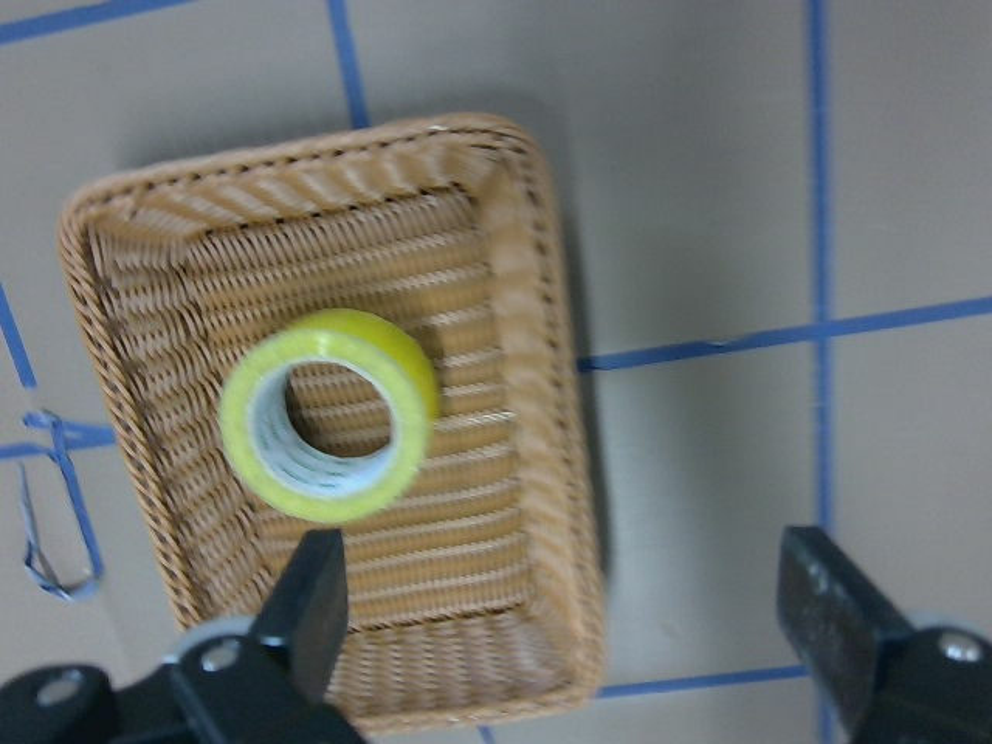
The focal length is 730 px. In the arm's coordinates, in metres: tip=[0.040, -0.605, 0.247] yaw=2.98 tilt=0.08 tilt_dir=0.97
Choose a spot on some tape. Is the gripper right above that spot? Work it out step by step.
Tape: pixel (312, 484)
Going straight down, the gripper lands at: (555, 329)
Error right in the picture ≈ -0.136 m
Error up in the picture ≈ -0.090 m
Picture right, in the arm's axes = (cos(yaw), sin(yaw)) = (cos(2.98), sin(2.98)) = (-0.987, 0.161)
Picture up, in the arm's axes = (-sin(yaw), cos(yaw)) = (-0.161, -0.987)
Move = error right × picture right + error up × picture up = -0.136 × (-0.987, 0.161) + (-0.090) × (-0.161, -0.987) = (0.149, 0.067) m
Goal = tip + move = (0.040, -0.605) + (0.149, 0.067) = (0.189, -0.538) m
Distance to move = √(0.149² + 0.067²) = 0.163 m
Lined up (within 0.02 m)? 0.163 ≥ 0.02, so no
